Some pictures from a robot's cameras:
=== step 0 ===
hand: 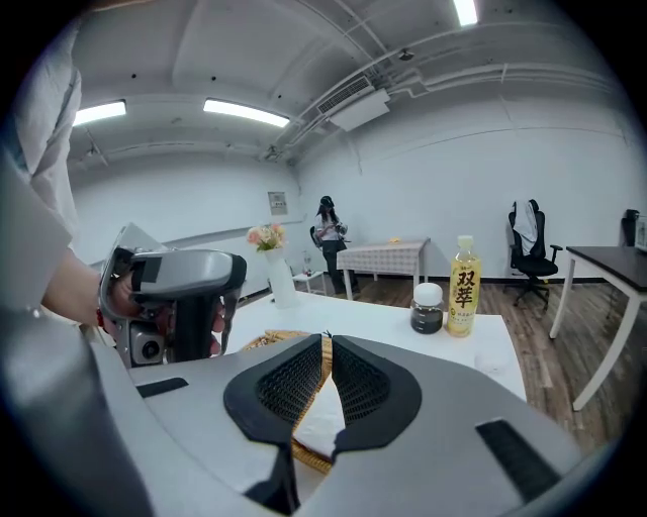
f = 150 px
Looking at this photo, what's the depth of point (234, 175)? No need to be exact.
2.5 metres
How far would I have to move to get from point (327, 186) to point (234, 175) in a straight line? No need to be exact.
1.9 metres
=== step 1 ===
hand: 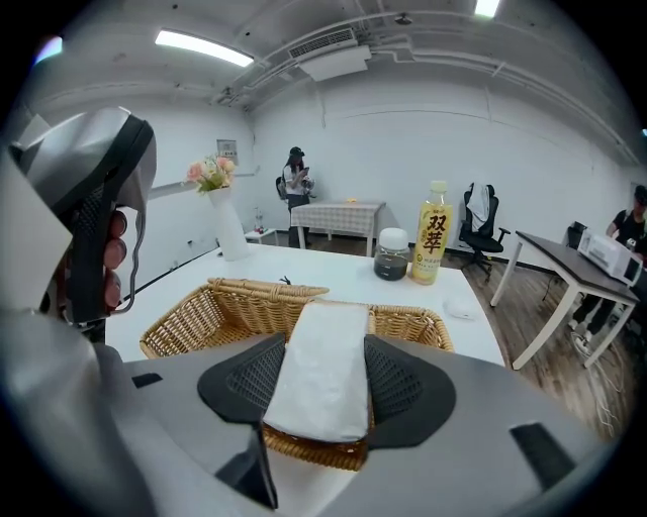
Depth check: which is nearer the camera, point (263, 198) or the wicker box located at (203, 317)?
the wicker box located at (203, 317)
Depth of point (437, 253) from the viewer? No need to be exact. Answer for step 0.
2.0 metres
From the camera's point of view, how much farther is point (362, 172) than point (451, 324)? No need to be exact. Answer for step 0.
2.2 metres
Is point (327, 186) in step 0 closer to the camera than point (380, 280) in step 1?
nope
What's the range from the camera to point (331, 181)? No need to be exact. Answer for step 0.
2.9 metres
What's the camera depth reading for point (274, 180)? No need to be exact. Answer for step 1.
2.8 metres
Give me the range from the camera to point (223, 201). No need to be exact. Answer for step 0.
2.4 metres
